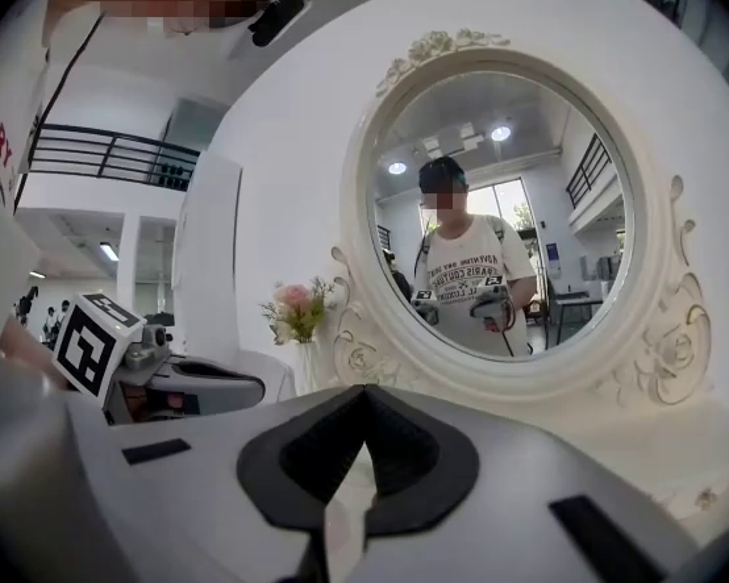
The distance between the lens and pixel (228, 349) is 0.85 meters.
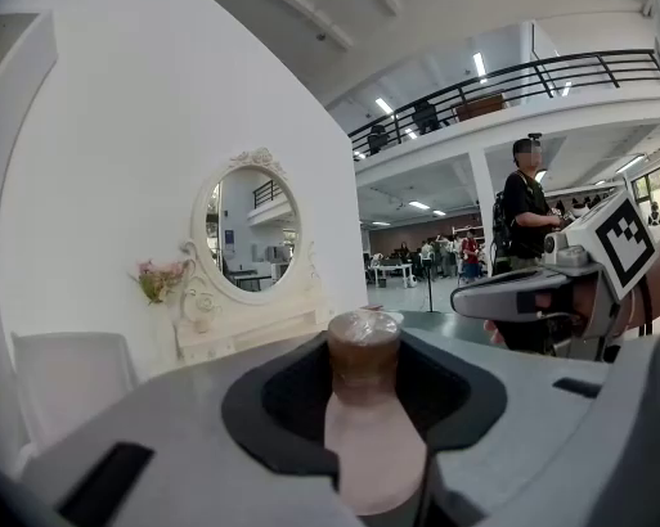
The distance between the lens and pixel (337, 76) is 3.17 meters.
